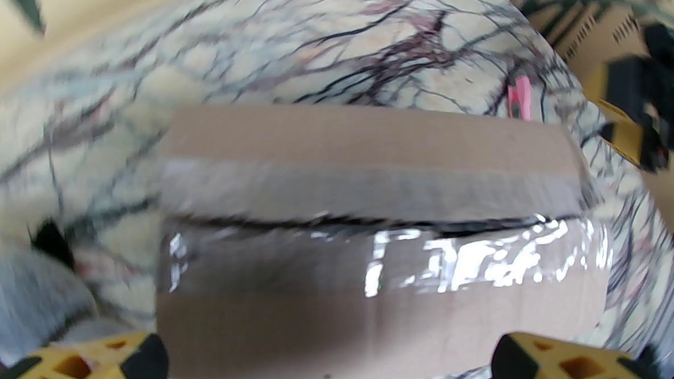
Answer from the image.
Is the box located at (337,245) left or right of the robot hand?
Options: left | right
right
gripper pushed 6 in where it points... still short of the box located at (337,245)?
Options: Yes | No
No
